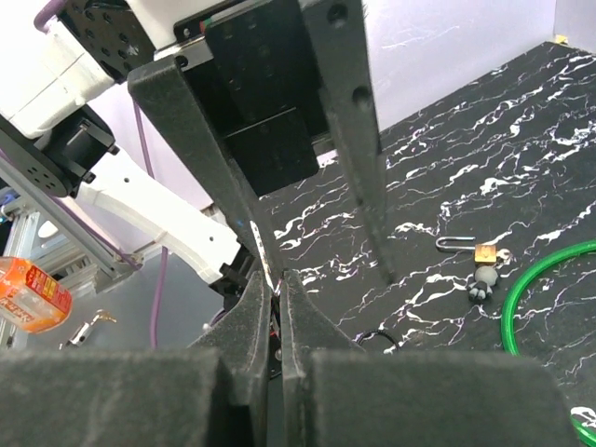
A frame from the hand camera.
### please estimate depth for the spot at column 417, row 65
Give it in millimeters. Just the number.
807

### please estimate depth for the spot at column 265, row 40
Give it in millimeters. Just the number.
159

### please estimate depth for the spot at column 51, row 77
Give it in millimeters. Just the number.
315

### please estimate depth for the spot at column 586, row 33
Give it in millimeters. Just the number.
791

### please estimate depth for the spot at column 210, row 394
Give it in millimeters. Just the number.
36

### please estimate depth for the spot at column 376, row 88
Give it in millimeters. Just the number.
809

